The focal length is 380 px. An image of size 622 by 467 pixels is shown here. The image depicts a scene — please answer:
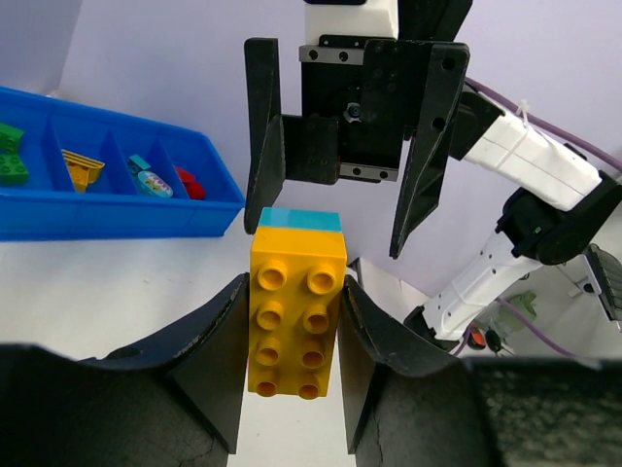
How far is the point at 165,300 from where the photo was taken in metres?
0.52

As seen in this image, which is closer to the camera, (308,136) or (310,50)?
(310,50)

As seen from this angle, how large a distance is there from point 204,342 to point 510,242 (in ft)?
1.68

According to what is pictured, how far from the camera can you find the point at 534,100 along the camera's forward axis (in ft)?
2.27

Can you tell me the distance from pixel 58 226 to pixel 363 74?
0.43 metres

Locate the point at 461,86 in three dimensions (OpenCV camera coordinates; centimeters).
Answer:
(8.6, -8.5, 21.4)

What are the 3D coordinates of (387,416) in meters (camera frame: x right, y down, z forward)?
(0.011, 0.026, 0.055)

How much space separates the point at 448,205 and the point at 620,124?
34.3 cm

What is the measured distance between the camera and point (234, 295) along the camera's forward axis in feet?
0.39

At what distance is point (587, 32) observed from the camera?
2.054 ft

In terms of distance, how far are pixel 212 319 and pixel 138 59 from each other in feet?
2.34

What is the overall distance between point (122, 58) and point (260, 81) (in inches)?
22.17

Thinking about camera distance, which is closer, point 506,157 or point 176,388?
point 176,388

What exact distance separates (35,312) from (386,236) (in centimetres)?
67.5

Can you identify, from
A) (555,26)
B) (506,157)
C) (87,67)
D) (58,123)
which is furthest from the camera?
(87,67)

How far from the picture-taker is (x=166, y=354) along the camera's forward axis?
0.244ft

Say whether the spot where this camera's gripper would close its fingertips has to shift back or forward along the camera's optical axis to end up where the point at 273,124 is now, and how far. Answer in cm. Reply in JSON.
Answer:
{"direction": "forward", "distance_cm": 9.5}

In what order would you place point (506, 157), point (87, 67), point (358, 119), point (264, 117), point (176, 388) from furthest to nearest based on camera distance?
point (87, 67), point (506, 157), point (358, 119), point (264, 117), point (176, 388)

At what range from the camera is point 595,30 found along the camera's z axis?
625mm

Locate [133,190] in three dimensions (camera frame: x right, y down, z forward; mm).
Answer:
(-255, -66, 548)

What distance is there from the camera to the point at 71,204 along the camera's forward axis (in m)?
0.45

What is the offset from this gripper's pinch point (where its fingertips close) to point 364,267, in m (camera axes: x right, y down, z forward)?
(0.136, 0.056, 0.750)

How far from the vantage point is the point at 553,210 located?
457 mm

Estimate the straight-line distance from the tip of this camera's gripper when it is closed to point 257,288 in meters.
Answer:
0.03

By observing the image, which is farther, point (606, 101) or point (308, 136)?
point (606, 101)

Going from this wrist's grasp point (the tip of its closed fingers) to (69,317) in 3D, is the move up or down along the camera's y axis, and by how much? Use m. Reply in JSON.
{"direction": "down", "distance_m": 0.075}

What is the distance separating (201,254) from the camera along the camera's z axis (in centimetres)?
62.6
